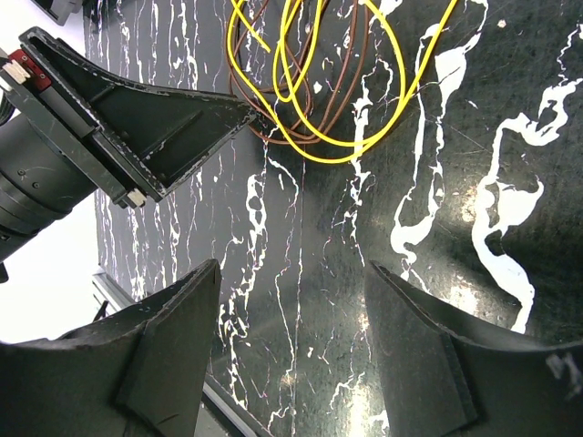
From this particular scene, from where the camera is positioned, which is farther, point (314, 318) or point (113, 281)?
point (113, 281)

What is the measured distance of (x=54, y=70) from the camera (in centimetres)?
17.4

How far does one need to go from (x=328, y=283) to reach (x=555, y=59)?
0.149 meters

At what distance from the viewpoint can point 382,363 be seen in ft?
0.392

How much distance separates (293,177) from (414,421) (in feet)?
0.544

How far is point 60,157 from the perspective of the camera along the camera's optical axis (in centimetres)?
19.2

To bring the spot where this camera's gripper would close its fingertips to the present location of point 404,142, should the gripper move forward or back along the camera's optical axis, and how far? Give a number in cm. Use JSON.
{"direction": "forward", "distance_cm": 1.9}

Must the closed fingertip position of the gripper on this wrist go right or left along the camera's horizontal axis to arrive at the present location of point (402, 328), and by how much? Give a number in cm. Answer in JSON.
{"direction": "right", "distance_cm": 3.1}

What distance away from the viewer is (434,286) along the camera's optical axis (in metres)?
0.163

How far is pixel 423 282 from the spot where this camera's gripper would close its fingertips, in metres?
0.065

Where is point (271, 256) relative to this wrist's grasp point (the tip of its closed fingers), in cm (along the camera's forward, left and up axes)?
(10.7, 1.5, -0.5)

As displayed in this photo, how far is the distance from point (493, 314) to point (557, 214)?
47mm

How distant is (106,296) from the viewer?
0.665 meters

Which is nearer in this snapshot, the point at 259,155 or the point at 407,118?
the point at 407,118

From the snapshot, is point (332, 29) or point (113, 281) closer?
point (332, 29)

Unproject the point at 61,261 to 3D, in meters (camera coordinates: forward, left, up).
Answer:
(0.716, 0.474, -0.080)

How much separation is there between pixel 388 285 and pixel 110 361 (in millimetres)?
80

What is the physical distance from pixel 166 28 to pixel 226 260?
0.248 metres

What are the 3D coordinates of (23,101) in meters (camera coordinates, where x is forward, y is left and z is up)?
(0.171, 0.132, 0.059)

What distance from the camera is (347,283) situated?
20.4 cm

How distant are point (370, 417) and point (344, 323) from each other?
5.3 cm

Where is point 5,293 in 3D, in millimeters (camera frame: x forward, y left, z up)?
(665, 546, -134)

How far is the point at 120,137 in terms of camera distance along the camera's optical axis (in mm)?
193

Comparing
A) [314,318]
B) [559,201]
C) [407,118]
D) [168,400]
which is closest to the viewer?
[168,400]

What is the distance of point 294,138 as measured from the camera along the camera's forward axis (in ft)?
0.739

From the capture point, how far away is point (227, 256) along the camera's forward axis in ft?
1.004

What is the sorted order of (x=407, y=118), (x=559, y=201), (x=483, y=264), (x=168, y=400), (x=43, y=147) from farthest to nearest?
(x=43, y=147) > (x=407, y=118) > (x=483, y=264) > (x=559, y=201) > (x=168, y=400)
